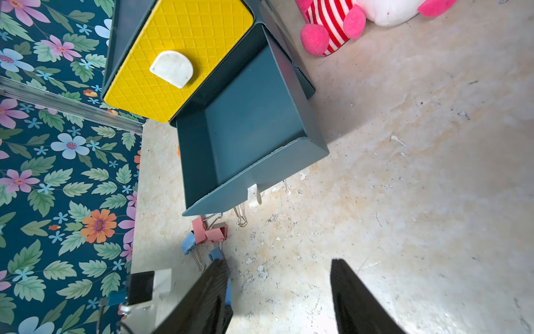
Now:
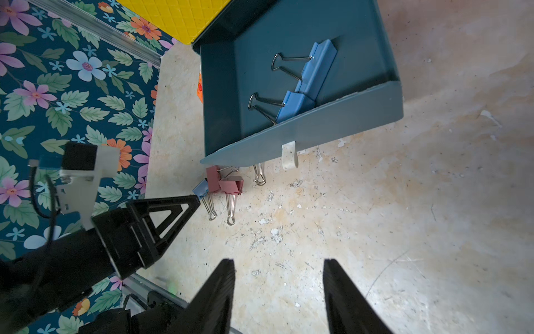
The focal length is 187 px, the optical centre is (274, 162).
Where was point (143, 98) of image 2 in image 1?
[126, 165]
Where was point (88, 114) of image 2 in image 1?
[72, 190]
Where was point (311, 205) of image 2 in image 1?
[287, 235]
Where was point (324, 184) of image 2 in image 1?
[295, 214]
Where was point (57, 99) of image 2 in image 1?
[41, 181]
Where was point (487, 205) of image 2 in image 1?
[412, 206]
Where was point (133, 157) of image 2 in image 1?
[118, 224]
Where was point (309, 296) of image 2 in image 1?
[299, 325]
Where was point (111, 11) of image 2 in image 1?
[95, 95]
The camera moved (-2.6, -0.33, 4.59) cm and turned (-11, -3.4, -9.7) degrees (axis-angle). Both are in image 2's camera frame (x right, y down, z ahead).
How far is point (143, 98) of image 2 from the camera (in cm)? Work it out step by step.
In image 1: (126, 165)
Lens distortion: small
With the camera's turn undone = (126, 165) rotated by (11, 3.4, 9.7) degrees = (144, 106)
Disparity in y = 106 − 98 = 8 px, too small to triangulate
Depth by eye ≈ 74.1 cm
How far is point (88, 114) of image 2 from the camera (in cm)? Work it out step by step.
In image 1: (72, 190)
Lens distortion: small
With the camera's turn undone = (72, 190) rotated by (11, 3.4, 9.7) degrees = (95, 122)
Disparity in y = 122 − 114 = 8 px, too small to triangulate
Depth by eye ≈ 61.6 cm
